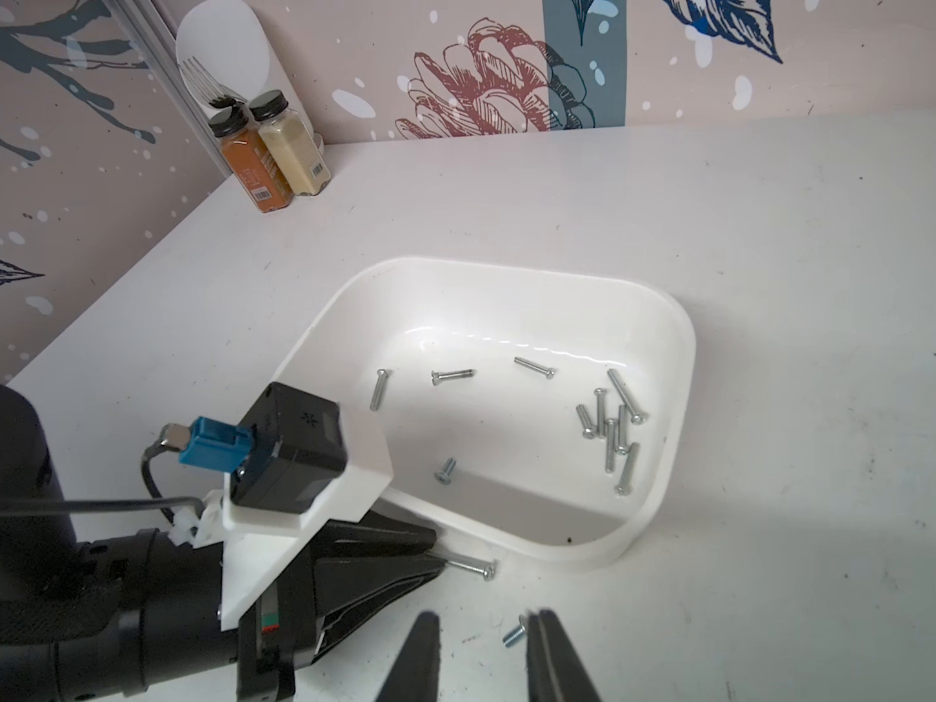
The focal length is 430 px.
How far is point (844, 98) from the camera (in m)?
0.42
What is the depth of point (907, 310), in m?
0.29
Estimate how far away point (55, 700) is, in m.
0.16
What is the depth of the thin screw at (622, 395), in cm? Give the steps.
Real size ≈ 4.0 cm
Edge pixels: (607, 374), (642, 423)
Apparent size = sqrt((642 - 607)^2 + (423 - 374)^2) = 60 px
Depth = focal length * real size / apparent size = 430 * 4.0 / 60 = 28.7 cm
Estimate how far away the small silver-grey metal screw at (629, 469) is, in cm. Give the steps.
Real size ≈ 3.3 cm
Edge pixels: (619, 495), (639, 444)
Apparent size = sqrt((639 - 619)^2 + (495 - 444)^2) = 55 px
Depth = focal length * real size / apparent size = 430 * 3.3 / 55 = 25.8 cm
